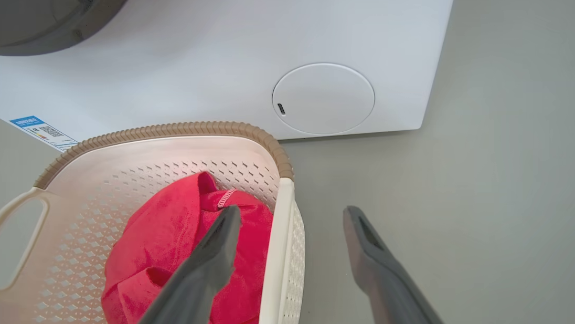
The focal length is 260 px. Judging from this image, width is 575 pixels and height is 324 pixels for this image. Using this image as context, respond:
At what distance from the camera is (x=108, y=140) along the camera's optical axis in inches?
10.33

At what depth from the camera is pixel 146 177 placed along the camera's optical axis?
0.31 meters

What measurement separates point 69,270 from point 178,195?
5.77 inches

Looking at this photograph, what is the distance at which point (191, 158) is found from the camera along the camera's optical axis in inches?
10.91

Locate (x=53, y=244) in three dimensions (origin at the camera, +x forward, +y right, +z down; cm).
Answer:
(26.7, -25.2, 9.0)

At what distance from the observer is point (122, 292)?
8.85 inches

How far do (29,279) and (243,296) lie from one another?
8.52 inches

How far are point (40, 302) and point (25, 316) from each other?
1.6cm

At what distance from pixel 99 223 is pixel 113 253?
0.208 feet

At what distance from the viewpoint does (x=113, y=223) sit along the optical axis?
31.8 centimetres

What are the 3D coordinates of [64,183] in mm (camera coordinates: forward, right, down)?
(278, -246, 24)

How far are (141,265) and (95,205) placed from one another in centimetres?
11.8

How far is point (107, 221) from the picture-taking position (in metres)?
0.31

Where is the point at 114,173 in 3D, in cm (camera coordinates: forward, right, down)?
(30.1, -20.4, 1.4)

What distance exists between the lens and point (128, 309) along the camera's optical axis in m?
0.22

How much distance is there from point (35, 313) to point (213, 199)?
0.20 meters

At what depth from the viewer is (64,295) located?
0.26 meters

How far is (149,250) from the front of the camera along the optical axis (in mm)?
253
